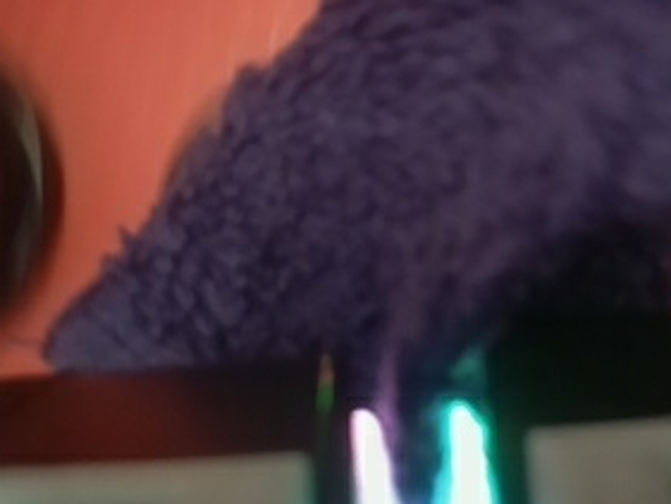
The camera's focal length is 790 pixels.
1. What distance separates pixel column 177, row 48 from pixel column 65, row 113 (cm)?
3.1cm.
2. From the camera, how far is pixel column 177, row 48 (cm)?
19.1cm.
3. I'd like the distance from the camera to pixel column 111, row 149. In cm, please.
19.4cm.
4. From where this photo was taken, how far away is pixel column 108, row 185 (cm)?
19.5cm.
5. Guess how far pixel column 20, row 146 is from the lens. In cm, please.
17.9cm.
